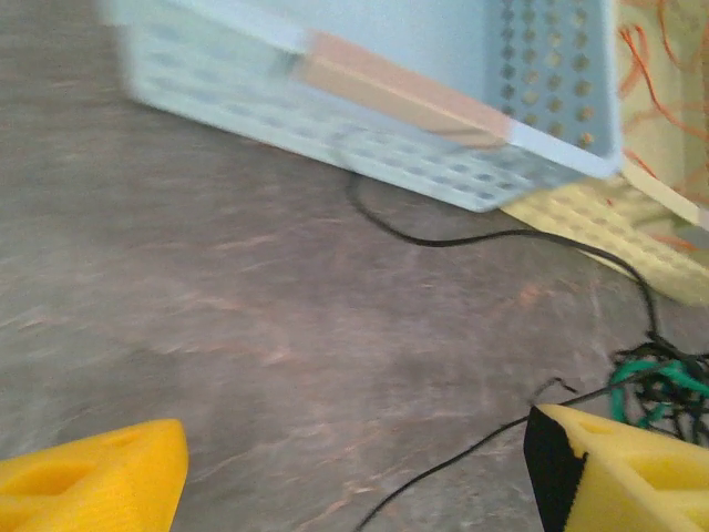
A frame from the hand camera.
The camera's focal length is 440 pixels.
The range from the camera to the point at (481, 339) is 24.0 cm.
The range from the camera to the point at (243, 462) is 17.6 cm.
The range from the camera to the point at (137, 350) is 16.9 cm.
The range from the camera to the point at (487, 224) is 26.2 cm.
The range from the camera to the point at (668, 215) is 20.9 cm.
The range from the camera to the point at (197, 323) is 18.0 cm.
